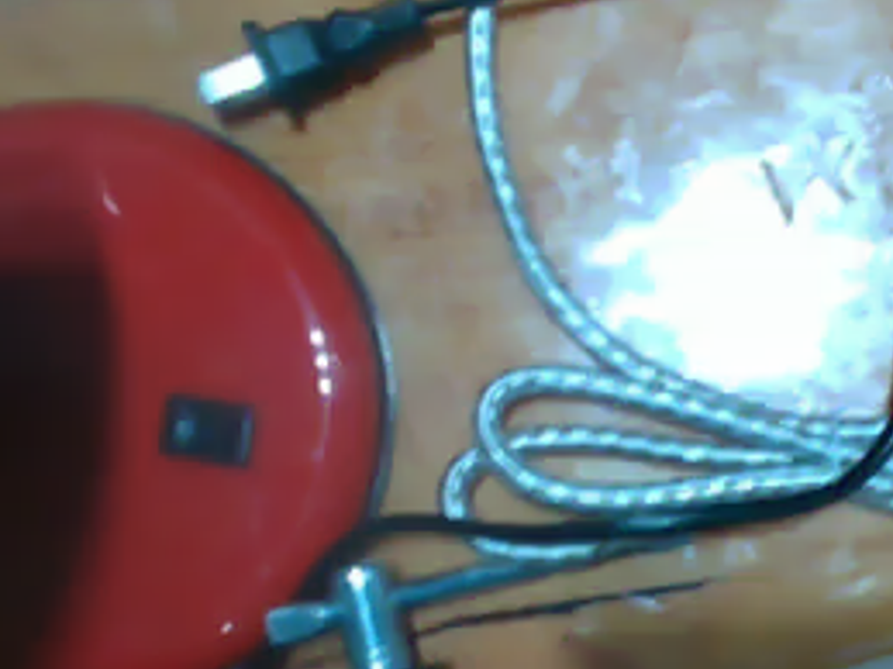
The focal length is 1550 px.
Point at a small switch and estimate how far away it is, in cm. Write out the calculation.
Position in the image: (205, 425)
Endpoints: (163, 423), (251, 438)
Size in pixels = √((251 − 163)² + (438 − 423)²) = 89 px
Actual size ≈ 2.0 cm
Depth = focal length × actual size ÷ size in pixels = 1550 × 2.0 ÷ 89 = 34.8 cm
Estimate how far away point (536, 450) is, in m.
0.347
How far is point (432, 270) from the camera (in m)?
0.362
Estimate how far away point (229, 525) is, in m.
0.343
